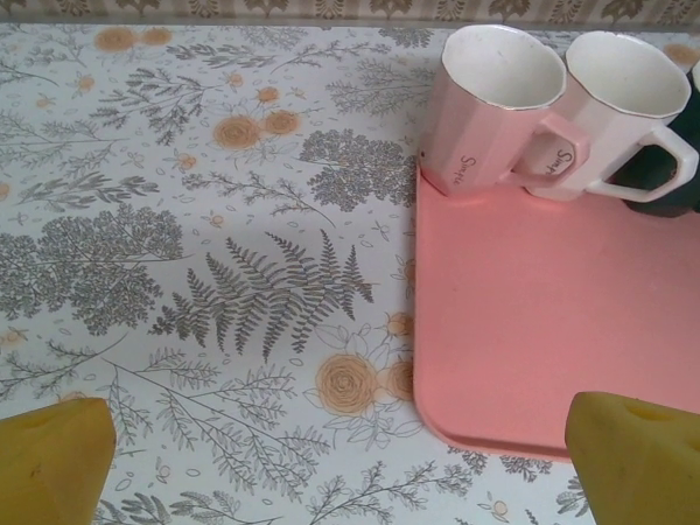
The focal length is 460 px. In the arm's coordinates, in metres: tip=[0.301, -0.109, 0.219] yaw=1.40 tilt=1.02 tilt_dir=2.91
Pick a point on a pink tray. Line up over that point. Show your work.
Pink tray: pixel (551, 301)
Going straight down, the gripper lands at: (309, 493)
Gap right in the picture ≈ 0.178 m
Gap up in the picture ≈ 0.124 m
Picture right, in the arm's axes = (cos(yaw), sin(yaw)) = (cos(1.40), sin(1.40)) = (0.170, 0.985)
Picture up, in the arm's axes = (-sin(yaw), cos(yaw)) = (-0.985, 0.170)
Move = gap right · picture right + gap up · picture up = 0.178 · (0.170, 0.985) + 0.124 · (-0.985, 0.170) = (-0.092, 0.196) m
Goal = tip + move = (0.301, -0.109) + (-0.092, 0.196) = (0.209, 0.087) m
Distance to move = √((-0.092)² + 0.196²) = 0.217 m
Lined up before moving (within 0.02 m)? 0.217 ≥ 0.02, so no
